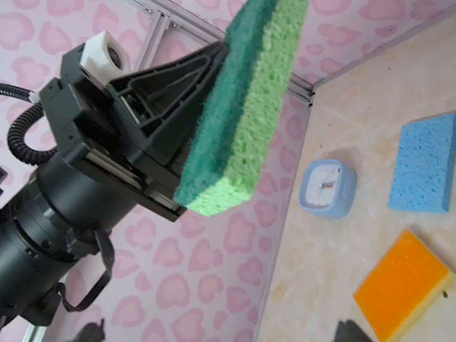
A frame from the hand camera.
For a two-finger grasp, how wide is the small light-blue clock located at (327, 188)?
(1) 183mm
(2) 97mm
2
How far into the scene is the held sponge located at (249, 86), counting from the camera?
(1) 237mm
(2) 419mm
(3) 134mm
3
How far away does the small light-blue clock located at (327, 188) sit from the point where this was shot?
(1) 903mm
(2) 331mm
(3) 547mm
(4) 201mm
3
